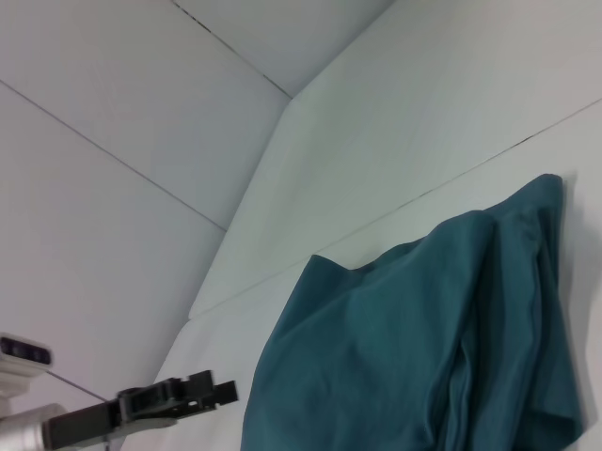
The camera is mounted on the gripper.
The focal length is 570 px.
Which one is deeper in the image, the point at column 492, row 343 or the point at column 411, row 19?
The point at column 411, row 19 is further away.

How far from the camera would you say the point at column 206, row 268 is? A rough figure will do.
That's 110 cm.

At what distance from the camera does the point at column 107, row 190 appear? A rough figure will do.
Depth: 104 cm.

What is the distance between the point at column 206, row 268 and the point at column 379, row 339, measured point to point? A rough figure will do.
Just about 72 cm.

